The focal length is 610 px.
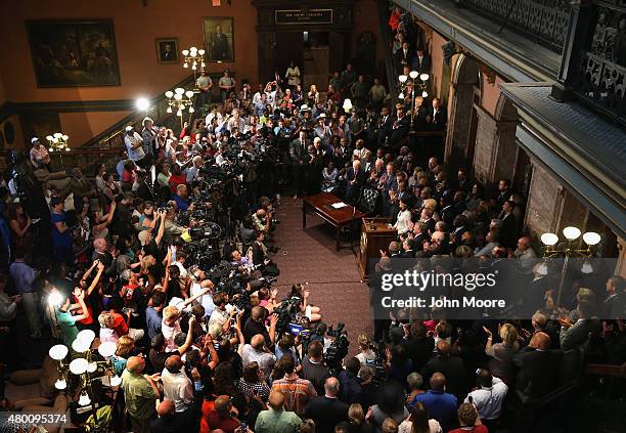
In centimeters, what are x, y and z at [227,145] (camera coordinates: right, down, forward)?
(-171, -141, 1228)

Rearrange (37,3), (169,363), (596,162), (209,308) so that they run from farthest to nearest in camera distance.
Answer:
(37,3) → (209,308) → (169,363) → (596,162)

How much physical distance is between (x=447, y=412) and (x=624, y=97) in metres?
3.31

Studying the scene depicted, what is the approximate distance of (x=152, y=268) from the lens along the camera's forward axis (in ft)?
25.7

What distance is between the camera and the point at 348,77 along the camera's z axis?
58.1 ft

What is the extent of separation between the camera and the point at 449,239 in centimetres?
923

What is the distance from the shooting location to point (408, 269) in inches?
335

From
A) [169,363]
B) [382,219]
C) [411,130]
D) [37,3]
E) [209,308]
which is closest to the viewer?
[169,363]

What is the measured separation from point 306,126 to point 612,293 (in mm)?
8501

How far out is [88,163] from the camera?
1548cm

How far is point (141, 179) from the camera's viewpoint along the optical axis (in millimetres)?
10305

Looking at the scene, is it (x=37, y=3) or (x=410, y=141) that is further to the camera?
(x=37, y=3)

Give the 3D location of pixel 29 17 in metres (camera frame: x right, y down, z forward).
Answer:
(-8.57, -5.99, 18.52)

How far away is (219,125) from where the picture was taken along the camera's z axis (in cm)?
1423

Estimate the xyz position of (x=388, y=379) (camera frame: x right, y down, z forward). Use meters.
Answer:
(0.79, 1.70, 6.41)

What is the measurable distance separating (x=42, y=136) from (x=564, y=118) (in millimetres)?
18270

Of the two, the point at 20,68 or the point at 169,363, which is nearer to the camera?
the point at 169,363

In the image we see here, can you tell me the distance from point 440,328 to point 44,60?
1664 centimetres

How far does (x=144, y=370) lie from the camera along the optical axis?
7648mm

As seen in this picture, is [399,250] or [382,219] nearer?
[399,250]

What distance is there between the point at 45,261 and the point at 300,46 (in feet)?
48.0

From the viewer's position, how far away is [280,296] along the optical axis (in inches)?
406

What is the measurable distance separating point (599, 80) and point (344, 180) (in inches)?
303
